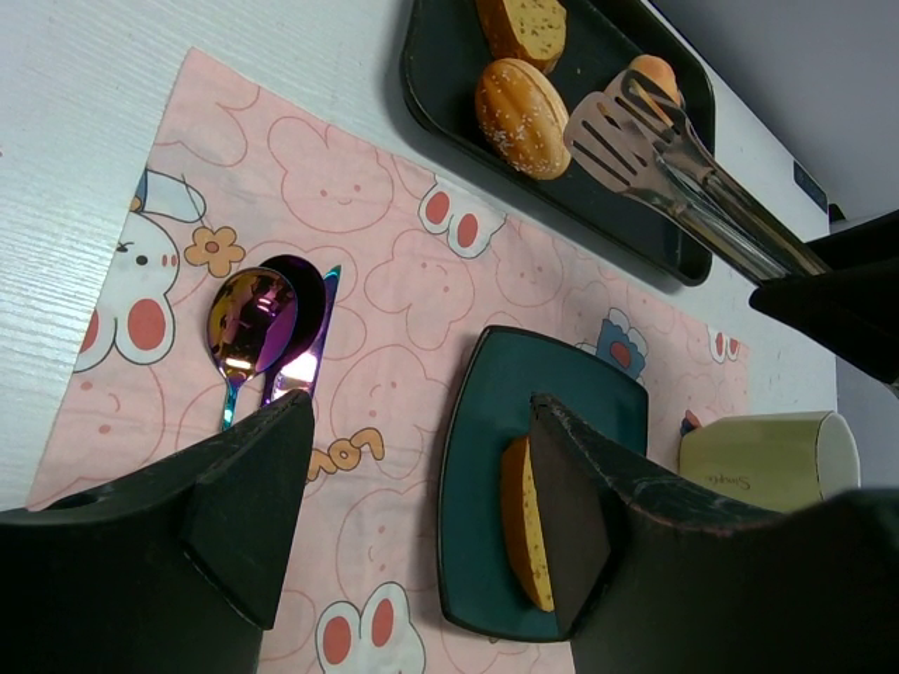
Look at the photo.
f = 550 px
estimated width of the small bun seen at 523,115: 5.1 centimetres.
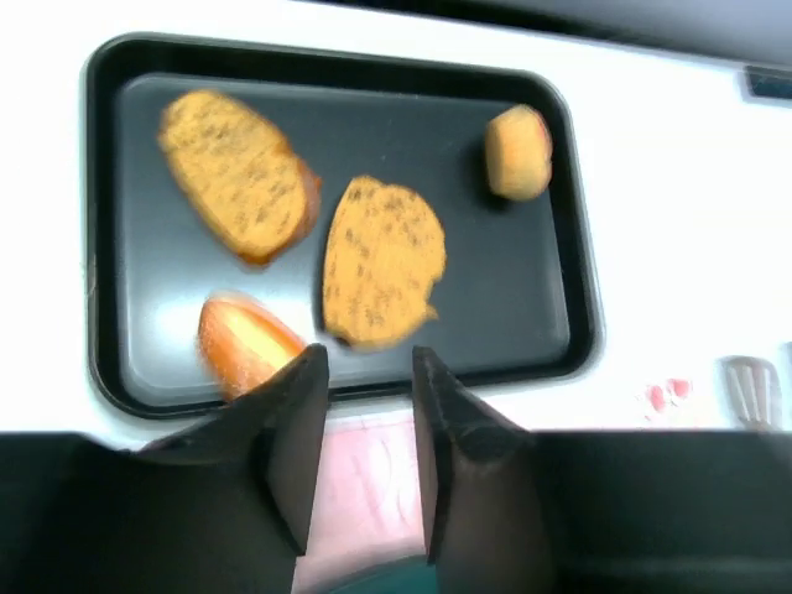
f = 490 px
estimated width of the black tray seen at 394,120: 23.2 centimetres.
